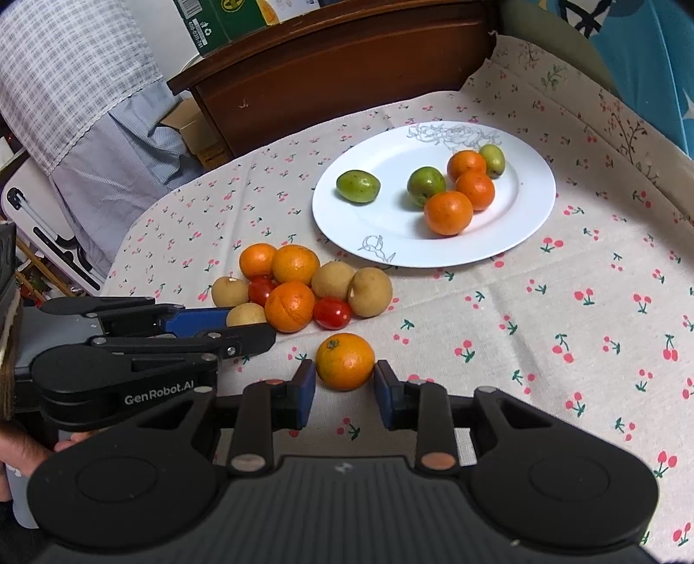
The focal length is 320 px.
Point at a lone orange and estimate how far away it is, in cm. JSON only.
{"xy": [345, 361], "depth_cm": 14.0}
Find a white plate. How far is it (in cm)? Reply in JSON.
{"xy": [391, 213], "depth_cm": 24.6}
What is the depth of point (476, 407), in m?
0.08
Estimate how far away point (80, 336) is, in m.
0.13
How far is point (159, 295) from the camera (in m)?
0.29
